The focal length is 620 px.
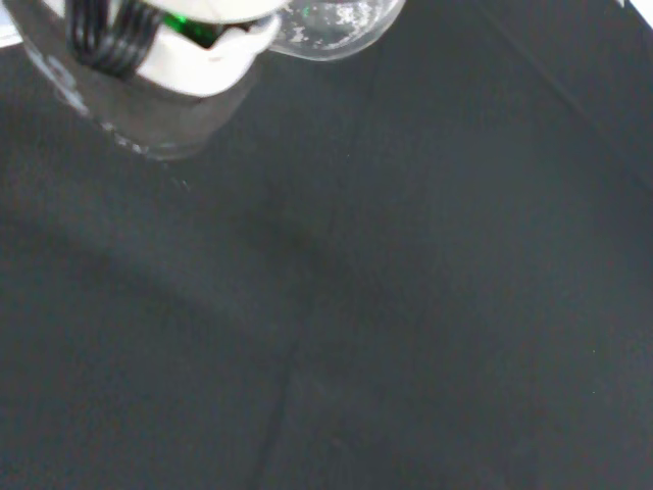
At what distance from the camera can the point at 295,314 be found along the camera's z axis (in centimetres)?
36.6

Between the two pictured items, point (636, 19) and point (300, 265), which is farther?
point (636, 19)

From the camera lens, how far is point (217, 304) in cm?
33.5

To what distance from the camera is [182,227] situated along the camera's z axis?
335 mm

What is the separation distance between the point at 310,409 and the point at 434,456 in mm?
102

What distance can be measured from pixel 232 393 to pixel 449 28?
0.400 meters

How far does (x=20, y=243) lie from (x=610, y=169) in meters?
0.619

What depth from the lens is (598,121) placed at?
71.5 centimetres

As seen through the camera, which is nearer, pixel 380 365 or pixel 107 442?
pixel 107 442

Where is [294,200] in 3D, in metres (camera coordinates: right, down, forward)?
(-0.022, -0.029, 0.391)

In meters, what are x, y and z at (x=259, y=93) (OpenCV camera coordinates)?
(-0.044, -0.098, 0.399)

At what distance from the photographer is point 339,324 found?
38.5 cm

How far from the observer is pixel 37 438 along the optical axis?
0.862 ft

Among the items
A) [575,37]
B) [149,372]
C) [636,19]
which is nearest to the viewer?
[149,372]

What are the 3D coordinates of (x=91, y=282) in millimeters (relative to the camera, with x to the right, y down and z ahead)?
(-112, 17, 296)

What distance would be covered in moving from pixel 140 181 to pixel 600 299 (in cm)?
45.9

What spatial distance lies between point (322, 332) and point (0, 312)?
6.89 inches

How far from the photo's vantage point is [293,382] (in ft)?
1.154

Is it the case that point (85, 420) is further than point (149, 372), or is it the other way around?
point (149, 372)

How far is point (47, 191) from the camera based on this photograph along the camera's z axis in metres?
0.295

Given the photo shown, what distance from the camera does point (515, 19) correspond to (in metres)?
0.657

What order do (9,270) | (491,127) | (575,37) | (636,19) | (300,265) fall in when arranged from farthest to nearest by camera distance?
(636,19) → (575,37) → (491,127) → (300,265) → (9,270)

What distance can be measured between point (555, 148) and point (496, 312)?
228 mm
